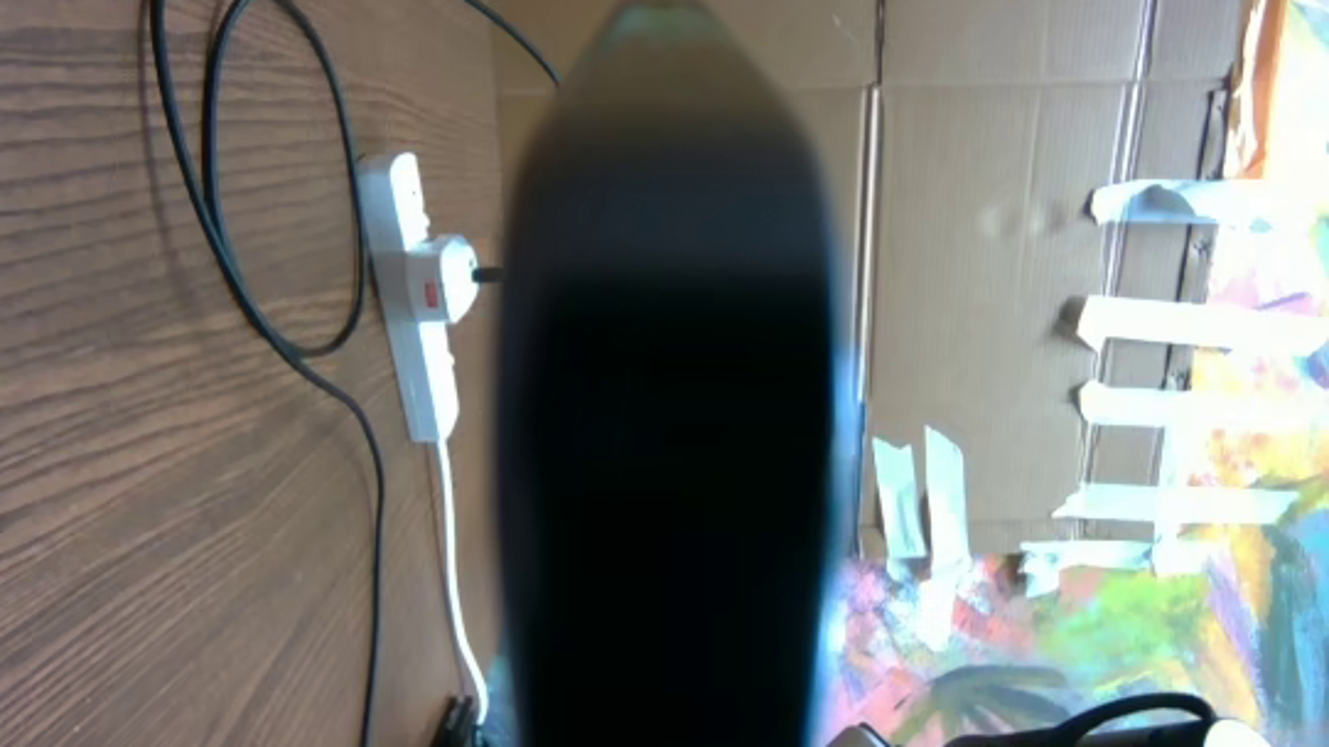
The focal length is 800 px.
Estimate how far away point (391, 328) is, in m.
0.551
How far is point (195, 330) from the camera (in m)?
0.328
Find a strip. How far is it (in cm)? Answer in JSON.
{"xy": [1254, 330], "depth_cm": 101.2}
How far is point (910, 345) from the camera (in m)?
1.019
